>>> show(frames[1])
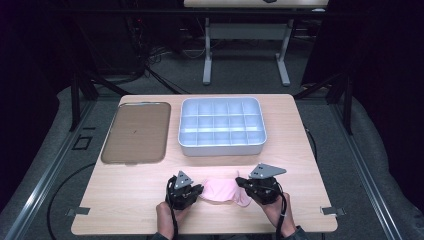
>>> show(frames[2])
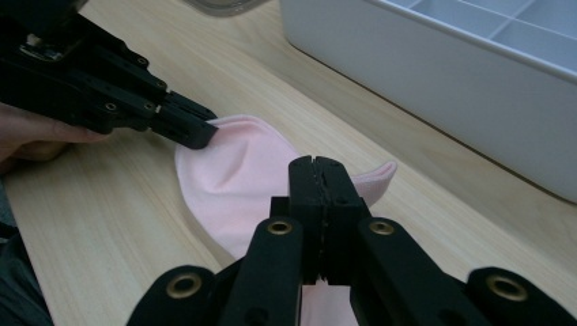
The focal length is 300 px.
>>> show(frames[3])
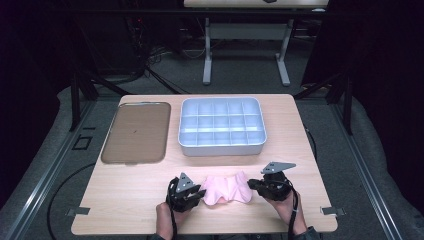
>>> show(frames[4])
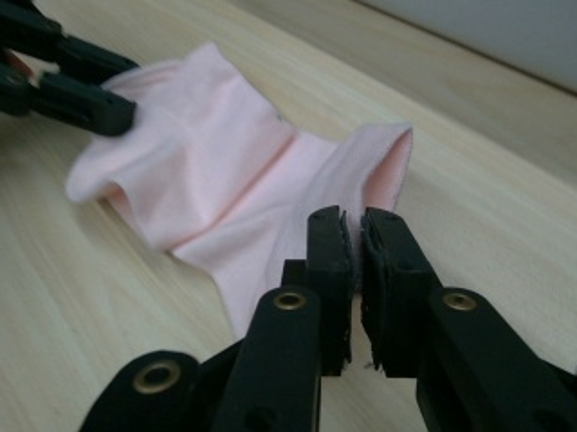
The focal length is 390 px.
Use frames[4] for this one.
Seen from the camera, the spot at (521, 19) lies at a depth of 6.2 inches.
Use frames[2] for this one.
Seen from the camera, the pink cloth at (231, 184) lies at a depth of 7.8 inches.
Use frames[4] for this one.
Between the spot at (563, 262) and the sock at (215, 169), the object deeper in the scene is the sock at (215, 169).
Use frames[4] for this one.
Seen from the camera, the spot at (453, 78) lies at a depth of 7.4 inches.
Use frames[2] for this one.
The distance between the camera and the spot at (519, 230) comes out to 7.0 inches.
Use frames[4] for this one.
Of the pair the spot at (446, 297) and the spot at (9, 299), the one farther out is the spot at (9, 299).
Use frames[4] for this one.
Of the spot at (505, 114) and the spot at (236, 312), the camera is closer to the spot at (236, 312).
